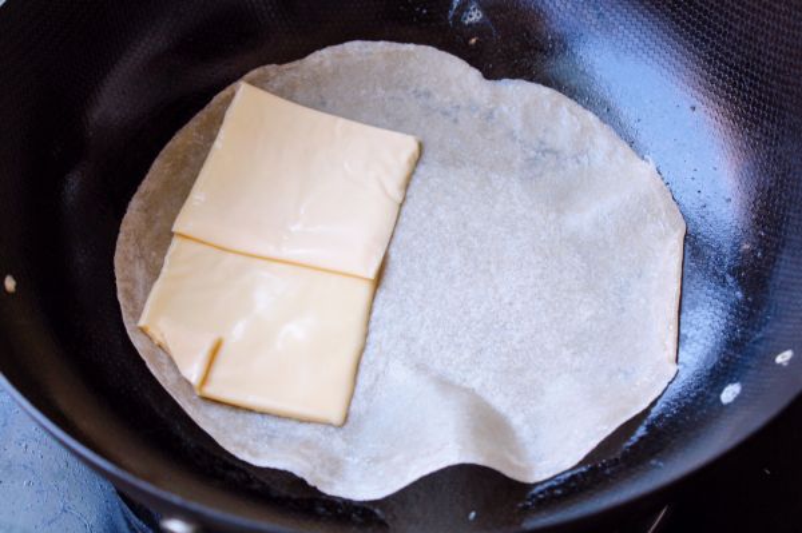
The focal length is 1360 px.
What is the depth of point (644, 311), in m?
0.539
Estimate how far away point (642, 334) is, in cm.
53.4
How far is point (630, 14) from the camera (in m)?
0.592
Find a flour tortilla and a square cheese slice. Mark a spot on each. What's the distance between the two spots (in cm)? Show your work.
Flour tortilla: at (460, 279), depth ≈ 54.9 cm
Square cheese slice: at (301, 185), depth ≈ 56.2 cm
Gap across the image ≈ 7.6 cm
Depth gap = 56.2 − 54.9 = 1.3 cm
Total distance = √(gap across the image² + depth gap²) = √(7.6² + 1.3²) = 7.7 cm
